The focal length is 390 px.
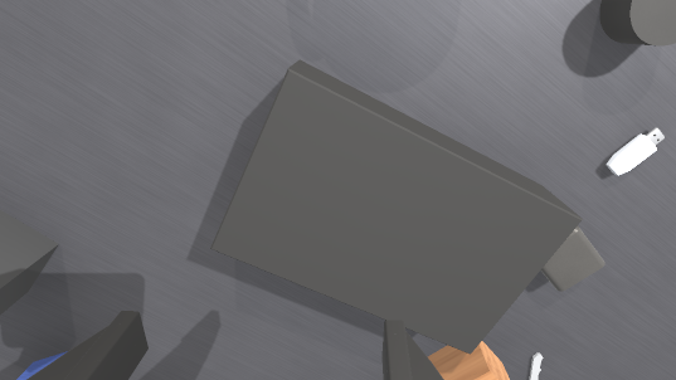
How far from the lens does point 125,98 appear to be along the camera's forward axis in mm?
204

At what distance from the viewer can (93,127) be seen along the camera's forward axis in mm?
210

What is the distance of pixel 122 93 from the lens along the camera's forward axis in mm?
203

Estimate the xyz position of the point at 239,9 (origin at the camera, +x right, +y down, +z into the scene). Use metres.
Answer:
(-0.047, -0.087, 0.185)

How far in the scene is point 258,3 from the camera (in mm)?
184

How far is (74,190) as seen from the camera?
225mm

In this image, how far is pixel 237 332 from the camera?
26.5cm

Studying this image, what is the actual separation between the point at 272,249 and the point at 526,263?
12.5cm

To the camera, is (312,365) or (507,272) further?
(312,365)

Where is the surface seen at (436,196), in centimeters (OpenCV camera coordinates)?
(4.5, 0.3, 17.5)

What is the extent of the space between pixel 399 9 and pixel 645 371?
30.3 cm

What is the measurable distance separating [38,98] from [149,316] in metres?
0.15

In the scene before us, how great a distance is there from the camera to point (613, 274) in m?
0.24

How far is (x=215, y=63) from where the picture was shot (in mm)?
195

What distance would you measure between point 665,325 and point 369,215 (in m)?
0.23
